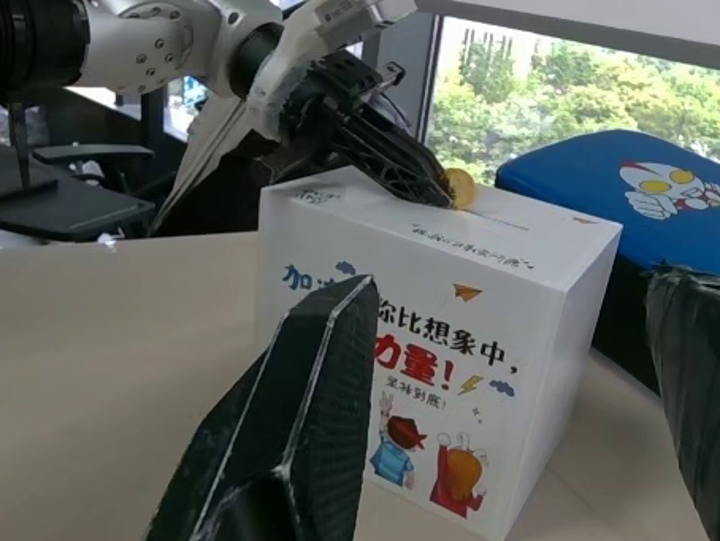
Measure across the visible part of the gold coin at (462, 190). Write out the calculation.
Actual size ≈ 2.1 cm
Edge pixels: (457, 169), (466, 206)
Apparent size = √((466 - 457)² + (206 - 169)²) = 38 px
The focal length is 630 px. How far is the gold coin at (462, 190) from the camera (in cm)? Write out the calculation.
Depth = focal length × actual size / apparent size = 630 × 2.1 / 38 = 34.8 cm
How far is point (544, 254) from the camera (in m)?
0.295
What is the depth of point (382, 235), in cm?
28.8
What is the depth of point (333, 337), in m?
0.078
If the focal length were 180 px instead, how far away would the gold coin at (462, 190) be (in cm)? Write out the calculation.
Depth = focal length × actual size / apparent size = 180 × 2.1 / 38 = 9.9 cm
